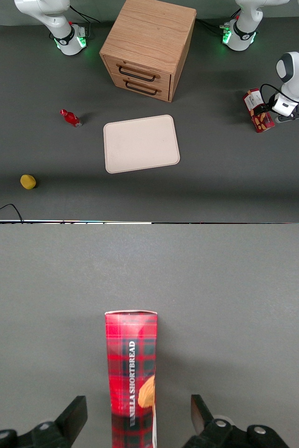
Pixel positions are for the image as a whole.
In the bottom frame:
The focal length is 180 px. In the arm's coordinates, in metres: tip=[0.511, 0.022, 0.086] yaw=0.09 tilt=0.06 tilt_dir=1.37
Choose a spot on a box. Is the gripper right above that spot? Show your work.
Box: at (132, 364)
Spot straight below the gripper: (137, 396)
Gap right in the image ≈ -0.002 m
Gap up in the image ≈ 0.034 m
Image right, in the arm's axes = (cos(yaw), sin(yaw)) = (cos(0.09), sin(0.09)) = (0.996, 0.090)
Image up, in the arm's axes = (-sin(yaw), cos(yaw)) = (-0.090, 0.996)
Move = gap right · image right + gap up · image up = -0.002 · (0.996, 0.090) + 0.034 · (-0.090, 0.996) = (-0.005, 0.034) m
New position = tip + move = (0.511, 0.022) + (-0.005, 0.034) = (0.506, 0.056) m
Distance to move = √((-0.005)² + 0.034²) = 0.034 m
Lined up (within 0.02 m)? 0.034 ≥ 0.02, so no
